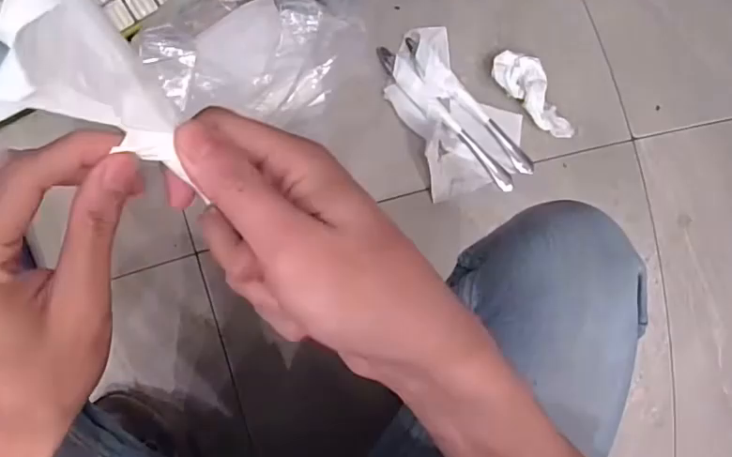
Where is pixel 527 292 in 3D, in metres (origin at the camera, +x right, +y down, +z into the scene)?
(0.088, 0.031, 0.301)

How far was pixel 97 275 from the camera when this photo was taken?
18.8cm

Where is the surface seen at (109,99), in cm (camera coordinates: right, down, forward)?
(-8.0, -4.5, 17.2)

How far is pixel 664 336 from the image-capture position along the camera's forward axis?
755 mm

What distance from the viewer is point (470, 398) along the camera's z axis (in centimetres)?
22.3

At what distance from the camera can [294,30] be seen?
21.62 inches

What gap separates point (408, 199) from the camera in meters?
0.70

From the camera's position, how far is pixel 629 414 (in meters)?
0.74

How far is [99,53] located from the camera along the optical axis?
0.17 metres

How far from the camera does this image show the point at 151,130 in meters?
0.19

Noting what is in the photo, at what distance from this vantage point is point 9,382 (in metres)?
0.17

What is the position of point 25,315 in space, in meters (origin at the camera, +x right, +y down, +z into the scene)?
(-0.114, 0.028, 0.169)
